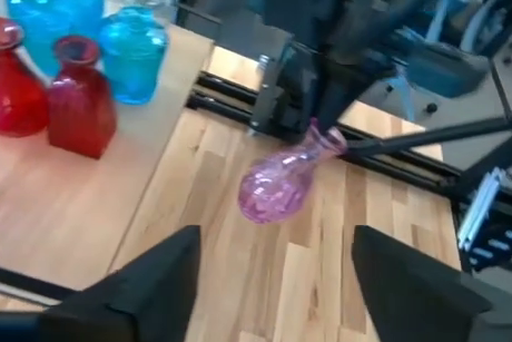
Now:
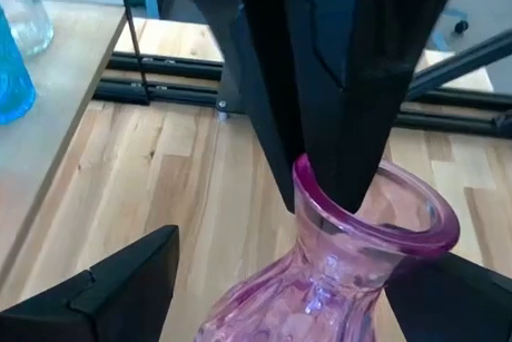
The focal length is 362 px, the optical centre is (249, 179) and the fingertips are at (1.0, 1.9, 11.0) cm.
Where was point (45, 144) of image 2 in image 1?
[162, 125]
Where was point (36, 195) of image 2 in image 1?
[158, 158]
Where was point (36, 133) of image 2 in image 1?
[154, 115]
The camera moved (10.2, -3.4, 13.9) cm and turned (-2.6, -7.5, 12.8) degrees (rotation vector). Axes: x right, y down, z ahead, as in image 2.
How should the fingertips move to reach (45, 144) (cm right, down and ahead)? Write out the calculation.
Match in image 1: (162, 125)
Lens distortion: small
Corrected for the turn = (162, 125) rotated by (2.6, 7.5, -12.8) degrees = (199, 125)
Disparity in x = 199 − 45 = 154 px
Pixels from centre = 199 − 249 = -50 px
Depth = (focal length × move right − pixels from centre × move ahead) ÷ disparity = (362 × 10.2 − (-50) × 13.9) ÷ 154 = (3692.4 − (-695)) ÷ 154 = 4387.4 ÷ 154 = 28.5 cm
Right of the camera ≈ -16.3 cm
Down from the camera ≈ -2.8 cm
From the fingertips = (right, down, depth) − fingertips = (-16.3, -2.8, 28.5) − (1.0, 1.9, 11.0) = (-17.3, -4.7, 17.5) cm
If I closed now, would that point be between the fingertips? no
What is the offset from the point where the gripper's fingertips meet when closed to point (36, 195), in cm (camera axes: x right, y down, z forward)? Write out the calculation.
Match in image 1: (158, 158)
Lens distortion: small
Corrected for the turn = (158, 158) rotated by (2.6, 7.5, -12.8) degrees = (202, 157)
Disparity in x = 202 − 36 = 166 px
Pixels from centre = 202 − 249 = -47 px
Depth = (focal length × move right − pixels from centre × move ahead) ÷ disparity = (362 × 10.2 − (-47) × 13.9) ÷ 166 = (3692.4 − (-653.3)) ÷ 166 = 4345.7 ÷ 166 = 26.2 cm
Right of the camera ≈ -15.6 cm
Down from the camera ≈ 1.2 cm
From the fingertips = (right, down, depth) − fingertips = (-15.6, 1.2, 26.2) − (1.0, 1.9, 11.0) = (-16.6, -0.7, 15.2) cm
If I closed now, would that point be between the fingertips? no
